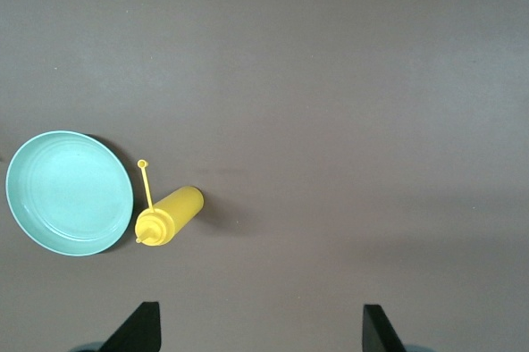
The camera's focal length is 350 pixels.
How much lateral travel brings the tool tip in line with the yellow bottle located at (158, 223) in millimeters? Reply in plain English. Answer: My estimate is 138 millimeters to the left.
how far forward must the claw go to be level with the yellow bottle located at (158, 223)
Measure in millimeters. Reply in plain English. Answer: About 243 millimeters along the axis.
